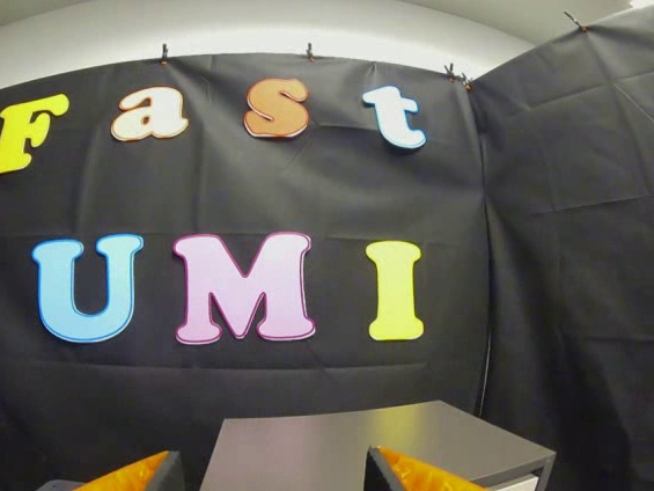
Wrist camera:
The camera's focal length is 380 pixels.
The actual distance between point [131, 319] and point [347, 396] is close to sixty centimetres.
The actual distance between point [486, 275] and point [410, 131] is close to fifty-five centimetres.
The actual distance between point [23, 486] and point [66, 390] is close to forty-three centimetres.
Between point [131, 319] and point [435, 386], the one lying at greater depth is point [435, 386].
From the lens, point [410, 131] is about one hundred fourteen centimetres away.
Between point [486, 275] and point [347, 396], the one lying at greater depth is point [486, 275].
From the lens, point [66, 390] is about seventy-three centimetres away.
